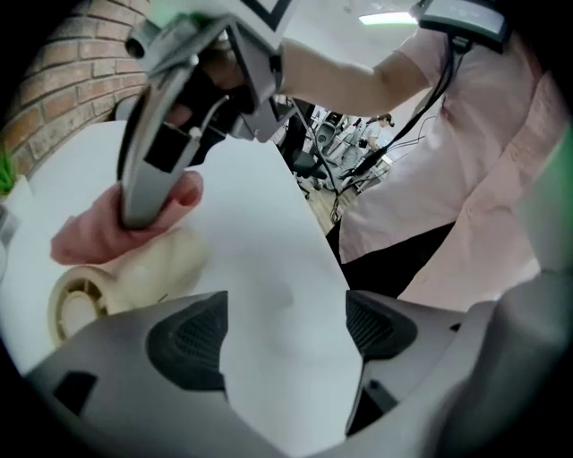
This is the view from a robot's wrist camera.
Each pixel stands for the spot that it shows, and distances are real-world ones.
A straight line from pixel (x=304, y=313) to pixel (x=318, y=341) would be three centimetres long.
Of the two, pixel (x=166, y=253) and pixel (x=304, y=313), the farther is pixel (x=304, y=313).
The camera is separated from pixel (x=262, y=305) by twelve centimetres.
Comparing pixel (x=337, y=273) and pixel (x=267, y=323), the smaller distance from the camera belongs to pixel (x=267, y=323).
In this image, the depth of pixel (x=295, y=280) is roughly fifteen centimetres.
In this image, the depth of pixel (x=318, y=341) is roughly twelve centimetres.
